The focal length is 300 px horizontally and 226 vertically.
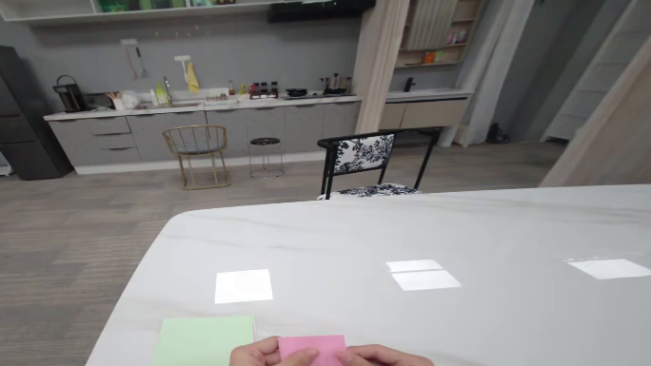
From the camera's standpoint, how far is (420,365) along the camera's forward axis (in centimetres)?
26.8

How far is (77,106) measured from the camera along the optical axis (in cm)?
332.1

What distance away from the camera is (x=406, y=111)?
14.031ft

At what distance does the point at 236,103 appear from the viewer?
3639mm

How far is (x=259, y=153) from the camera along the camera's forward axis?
11.334 feet

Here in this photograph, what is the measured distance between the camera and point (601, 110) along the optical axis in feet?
8.713
